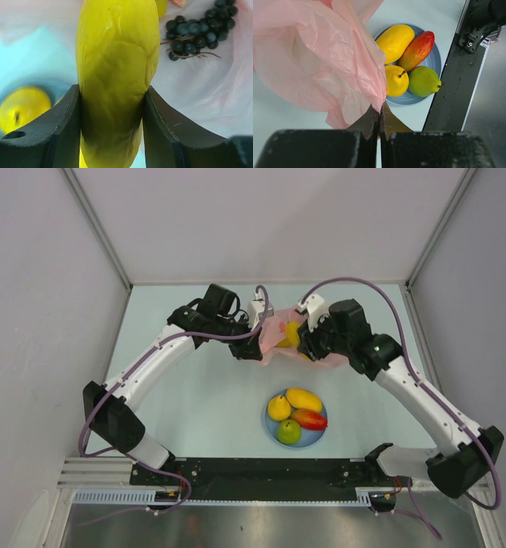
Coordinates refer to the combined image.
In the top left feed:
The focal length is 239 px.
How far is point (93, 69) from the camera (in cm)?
11.4
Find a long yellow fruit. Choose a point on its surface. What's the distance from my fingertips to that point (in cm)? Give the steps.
Where the fingertips would meet: pixel (113, 88), depth ~ 14.9 cm
Long yellow fruit: pixel (116, 48), depth ~ 10.8 cm
Forward = object depth - fingertip depth = 10.8 - 14.9 = -4.1 cm
Right of the fingertips ~ 0.1 cm
Down from the fingertips ~ -2.3 cm
Distance = sqrt(forward**2 + right**2 + down**2) = sqrt((-4.1)**2 + 0.1**2 + (-2.3)**2) = 4.7 cm
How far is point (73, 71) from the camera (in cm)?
38.6
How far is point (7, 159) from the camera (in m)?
0.046
